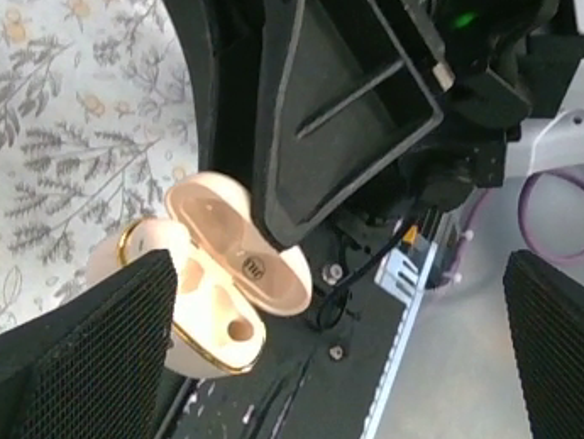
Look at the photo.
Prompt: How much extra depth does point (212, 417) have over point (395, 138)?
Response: Just about 0.199m.

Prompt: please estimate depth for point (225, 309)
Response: Estimated at 0.214m.

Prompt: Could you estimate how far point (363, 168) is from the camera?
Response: I'd say 0.230m.

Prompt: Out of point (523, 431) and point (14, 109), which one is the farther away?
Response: Point (523, 431) is further away.

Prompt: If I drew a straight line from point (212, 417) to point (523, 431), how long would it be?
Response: Approximately 0.277m.

